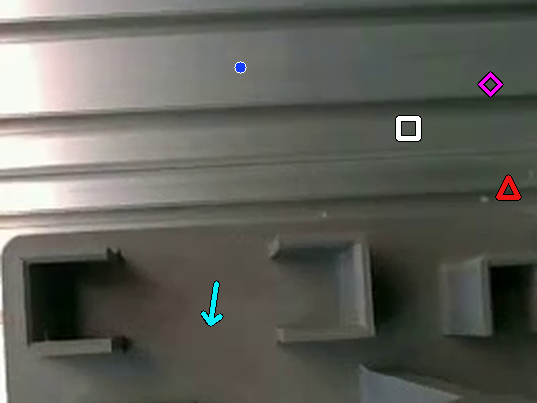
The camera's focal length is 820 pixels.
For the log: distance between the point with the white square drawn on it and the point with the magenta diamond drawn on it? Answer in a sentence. The actual distance between the point with the white square drawn on it and the point with the magenta diamond drawn on it is close to 1.6 inches.
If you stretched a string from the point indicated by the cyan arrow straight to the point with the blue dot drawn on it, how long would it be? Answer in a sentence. From the point indicated by the cyan arrow to the point with the blue dot drawn on it it is 4.2 inches.
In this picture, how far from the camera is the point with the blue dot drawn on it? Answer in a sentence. The point with the blue dot drawn on it is at a depth of 13.6 inches.
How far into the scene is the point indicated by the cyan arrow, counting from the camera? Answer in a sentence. Relative to the camera, the point indicated by the cyan arrow sits at a depth of 12.7 inches.
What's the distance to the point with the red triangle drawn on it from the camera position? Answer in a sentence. Along the camera's viewing axis, the point with the red triangle drawn on it is 13.7 inches out.
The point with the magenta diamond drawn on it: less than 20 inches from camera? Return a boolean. true
